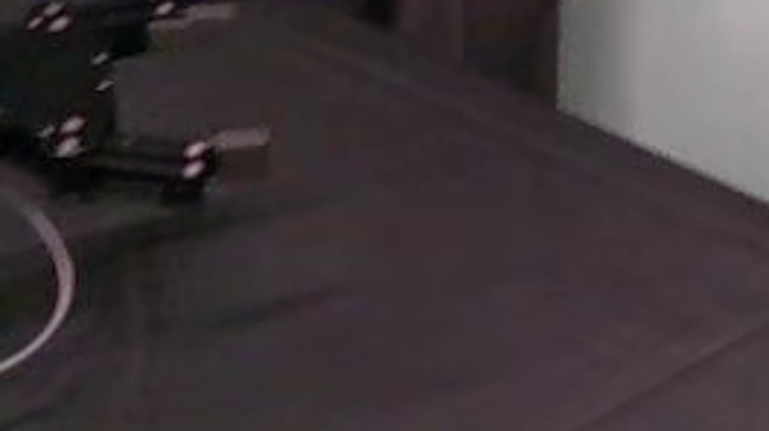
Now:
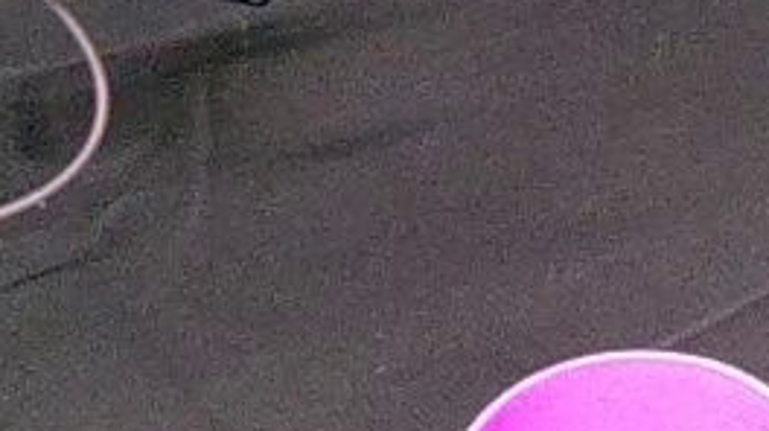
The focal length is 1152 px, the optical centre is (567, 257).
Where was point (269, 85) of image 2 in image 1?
[190, 265]
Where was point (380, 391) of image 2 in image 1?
out of view
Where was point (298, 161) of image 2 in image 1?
[218, 327]
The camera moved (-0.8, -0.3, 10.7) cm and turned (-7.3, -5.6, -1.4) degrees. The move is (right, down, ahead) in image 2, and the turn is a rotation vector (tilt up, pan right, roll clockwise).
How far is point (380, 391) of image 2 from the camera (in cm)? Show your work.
Match in image 1: out of view, so can't triangulate
Depth by eye ≈ 30.6 cm
